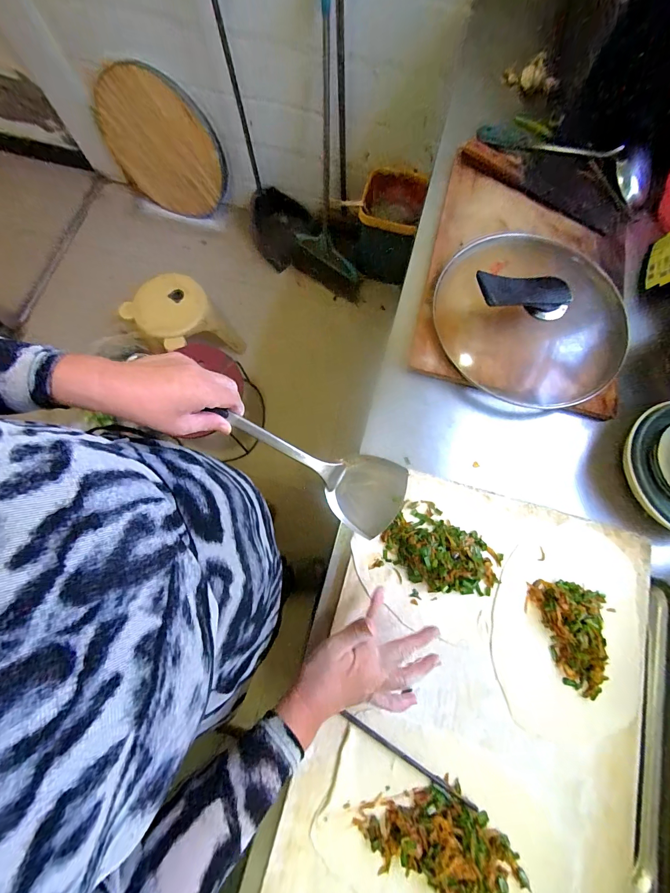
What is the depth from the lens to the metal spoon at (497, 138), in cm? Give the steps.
Edge pixels: (481, 128), (645, 201)
True size across the view: about 31.8 cm
Apparent size = sqrt((645 - 481)^2 + (201 - 128)^2) = 180 px
Focal length: about 340 px
Distance = focal length * true size / apparent size = 340 * 31.8 / 180 = 60.1 cm
